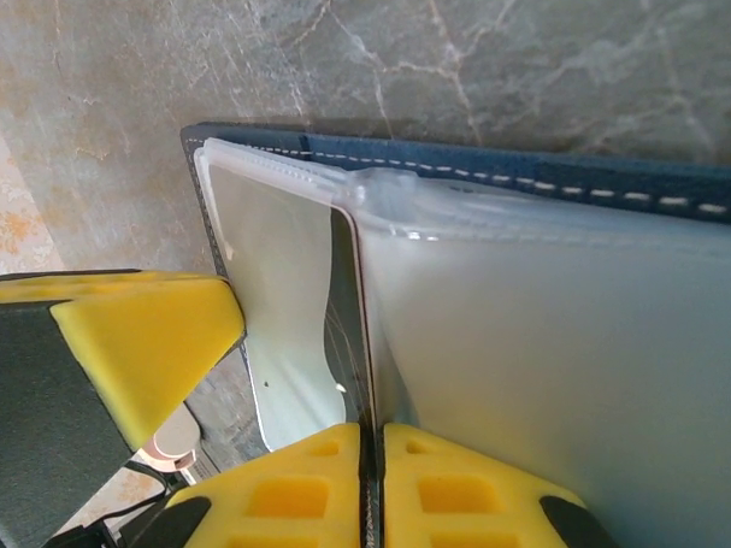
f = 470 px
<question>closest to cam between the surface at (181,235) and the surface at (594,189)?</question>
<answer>the surface at (594,189)</answer>
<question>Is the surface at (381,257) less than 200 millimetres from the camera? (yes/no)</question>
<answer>yes</answer>
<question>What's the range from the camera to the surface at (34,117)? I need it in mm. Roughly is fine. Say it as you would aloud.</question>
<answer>two hundred eighty-six millimetres</answer>
